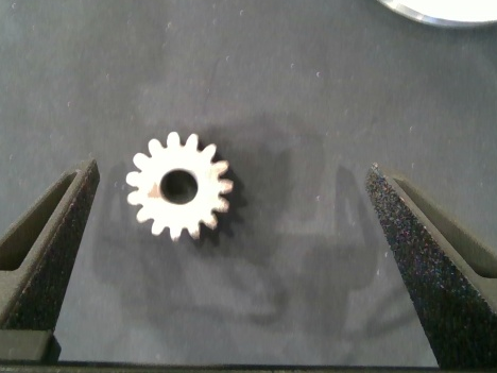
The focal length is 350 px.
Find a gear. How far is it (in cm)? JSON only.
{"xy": [181, 186], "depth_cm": 16.0}
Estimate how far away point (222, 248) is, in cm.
16.6
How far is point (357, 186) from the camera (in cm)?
16.4
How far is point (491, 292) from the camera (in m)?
0.07
